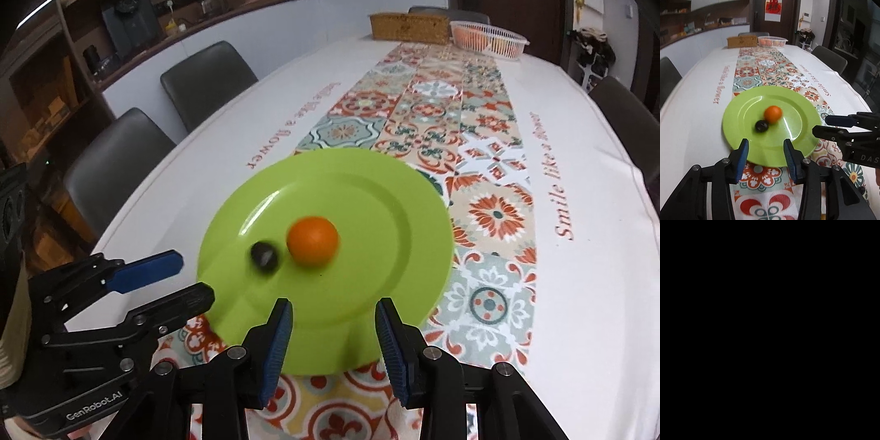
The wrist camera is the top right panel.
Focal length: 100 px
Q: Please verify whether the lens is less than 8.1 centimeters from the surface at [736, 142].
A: nope
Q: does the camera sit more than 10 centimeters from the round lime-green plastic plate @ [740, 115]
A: yep
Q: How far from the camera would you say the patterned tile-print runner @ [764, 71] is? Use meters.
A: about 0.407 meters
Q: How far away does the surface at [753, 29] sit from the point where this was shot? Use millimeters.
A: about 1617 millimeters
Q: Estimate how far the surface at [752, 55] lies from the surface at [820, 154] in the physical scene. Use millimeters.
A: about 598 millimeters
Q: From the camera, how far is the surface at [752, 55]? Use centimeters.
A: about 55.8 centimeters
